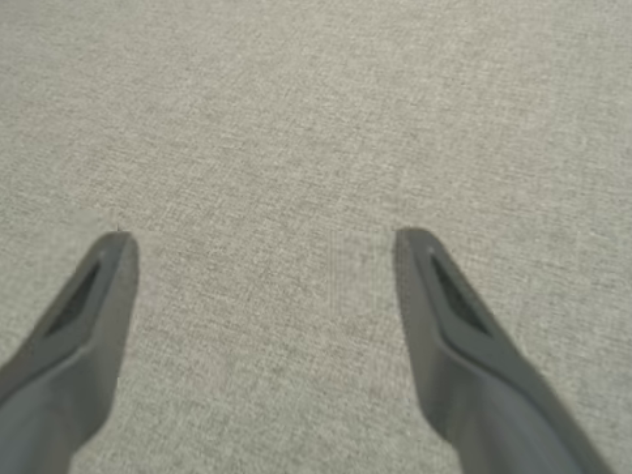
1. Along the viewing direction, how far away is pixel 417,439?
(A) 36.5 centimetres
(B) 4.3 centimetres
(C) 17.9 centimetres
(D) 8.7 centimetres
(C) 17.9 centimetres
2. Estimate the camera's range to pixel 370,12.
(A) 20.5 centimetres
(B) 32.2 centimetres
(B) 32.2 centimetres
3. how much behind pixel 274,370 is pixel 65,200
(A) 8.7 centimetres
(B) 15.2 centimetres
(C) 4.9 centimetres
(C) 4.9 centimetres
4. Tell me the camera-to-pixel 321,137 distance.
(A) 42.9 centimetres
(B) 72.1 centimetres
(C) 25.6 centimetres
(C) 25.6 centimetres
